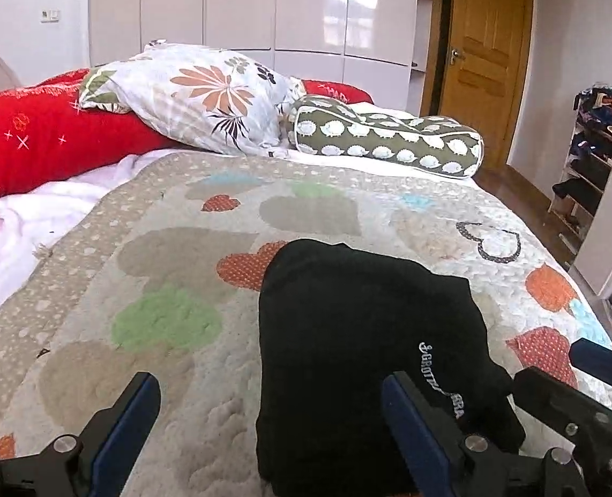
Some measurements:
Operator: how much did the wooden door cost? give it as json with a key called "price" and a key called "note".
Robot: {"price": null, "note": "can't tell the price from a photo"}
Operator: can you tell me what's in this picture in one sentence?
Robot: a folded black piece of clothing lies on a patterned bed cover in a bedroom, with pillows behind it and dark gripper fingers in the foreground.
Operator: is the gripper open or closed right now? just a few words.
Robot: it's open
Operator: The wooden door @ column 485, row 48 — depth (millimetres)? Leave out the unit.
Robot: 2065
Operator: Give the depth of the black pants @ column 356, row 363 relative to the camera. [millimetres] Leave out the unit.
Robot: 189
